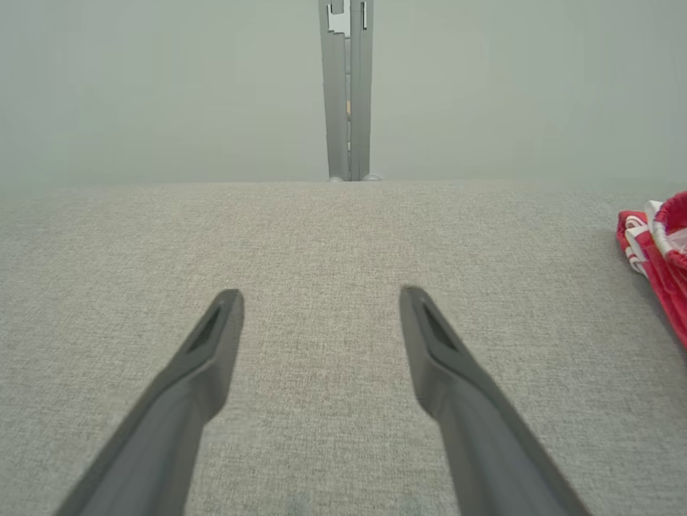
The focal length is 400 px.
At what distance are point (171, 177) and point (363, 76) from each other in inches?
15.59

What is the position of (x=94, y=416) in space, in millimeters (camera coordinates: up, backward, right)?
(-81, -188, -127)

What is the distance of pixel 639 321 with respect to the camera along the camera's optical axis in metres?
0.240

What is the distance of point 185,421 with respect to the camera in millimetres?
69

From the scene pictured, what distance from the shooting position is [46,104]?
2.163 ft

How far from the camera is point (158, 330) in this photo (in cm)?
23.3

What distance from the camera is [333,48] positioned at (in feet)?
1.998

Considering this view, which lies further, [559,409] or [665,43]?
[665,43]

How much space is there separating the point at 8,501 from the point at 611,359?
11.83 inches

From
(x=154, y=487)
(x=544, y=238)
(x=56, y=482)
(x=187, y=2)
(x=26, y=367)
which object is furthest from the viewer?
(x=187, y=2)

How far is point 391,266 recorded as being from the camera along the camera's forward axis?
0.922ft

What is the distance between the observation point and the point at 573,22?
582 millimetres

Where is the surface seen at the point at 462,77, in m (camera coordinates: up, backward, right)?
(0.275, -0.628, 0.181)

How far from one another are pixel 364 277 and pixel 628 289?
0.541 feet

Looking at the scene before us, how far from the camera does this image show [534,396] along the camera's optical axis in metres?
0.200

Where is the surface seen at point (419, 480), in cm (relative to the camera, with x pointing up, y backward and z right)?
(-9.4, -16.8, 3.2)

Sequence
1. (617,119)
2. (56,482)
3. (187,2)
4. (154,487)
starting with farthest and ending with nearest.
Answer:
(617,119)
(187,2)
(56,482)
(154,487)

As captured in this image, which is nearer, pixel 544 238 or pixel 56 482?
pixel 56 482

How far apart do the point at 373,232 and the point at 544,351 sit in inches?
5.81

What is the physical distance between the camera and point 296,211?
356 mm

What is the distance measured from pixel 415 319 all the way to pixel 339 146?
0.636m

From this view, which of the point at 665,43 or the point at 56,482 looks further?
the point at 665,43

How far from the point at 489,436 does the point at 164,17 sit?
0.717 meters
